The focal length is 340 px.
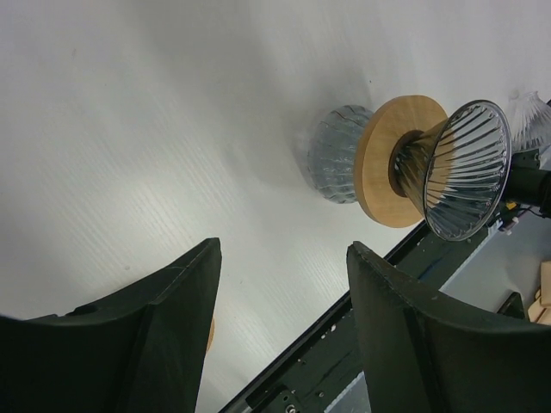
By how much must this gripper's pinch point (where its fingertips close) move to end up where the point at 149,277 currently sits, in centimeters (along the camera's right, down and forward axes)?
(-4.0, 0.2, -5.0)

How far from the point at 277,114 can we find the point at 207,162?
0.086 metres

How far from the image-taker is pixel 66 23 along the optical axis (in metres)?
0.236

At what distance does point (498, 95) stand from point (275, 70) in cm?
40.4

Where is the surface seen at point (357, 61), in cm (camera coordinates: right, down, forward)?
(8.6, -16.2, 37.2)

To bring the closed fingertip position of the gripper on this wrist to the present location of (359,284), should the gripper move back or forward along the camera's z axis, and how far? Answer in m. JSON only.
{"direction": "back", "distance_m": 0.024}

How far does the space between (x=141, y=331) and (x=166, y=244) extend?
0.835 ft

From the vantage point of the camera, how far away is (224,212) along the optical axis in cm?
33.5

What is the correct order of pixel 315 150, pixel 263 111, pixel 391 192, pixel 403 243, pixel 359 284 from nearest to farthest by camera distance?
1. pixel 359 284
2. pixel 391 192
3. pixel 263 111
4. pixel 315 150
5. pixel 403 243

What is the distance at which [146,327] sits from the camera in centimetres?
7.3

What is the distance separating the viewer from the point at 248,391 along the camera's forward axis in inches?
16.29

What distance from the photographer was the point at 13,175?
24.2 centimetres

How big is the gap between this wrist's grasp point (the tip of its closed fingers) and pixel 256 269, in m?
0.230

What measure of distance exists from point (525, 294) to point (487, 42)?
578mm

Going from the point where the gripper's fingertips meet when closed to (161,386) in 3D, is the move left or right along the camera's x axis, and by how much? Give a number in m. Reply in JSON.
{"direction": "left", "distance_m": 0.030}

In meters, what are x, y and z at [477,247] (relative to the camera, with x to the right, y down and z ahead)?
(0.355, 0.073, 0.600)

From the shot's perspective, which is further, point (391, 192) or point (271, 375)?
point (271, 375)

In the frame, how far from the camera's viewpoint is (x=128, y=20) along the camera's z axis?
25.4 centimetres

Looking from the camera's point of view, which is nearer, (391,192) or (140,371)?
(140,371)

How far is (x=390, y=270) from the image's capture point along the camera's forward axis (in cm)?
10.6

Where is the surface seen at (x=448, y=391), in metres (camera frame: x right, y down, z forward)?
(0.031, 0.034, 0.062)

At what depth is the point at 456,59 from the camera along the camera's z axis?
1.488ft

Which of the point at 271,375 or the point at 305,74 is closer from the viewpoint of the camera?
the point at 305,74

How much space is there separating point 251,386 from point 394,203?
288 millimetres

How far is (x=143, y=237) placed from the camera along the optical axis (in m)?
0.301

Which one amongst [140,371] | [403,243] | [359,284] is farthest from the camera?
[403,243]

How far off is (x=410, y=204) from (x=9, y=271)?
33.7 cm
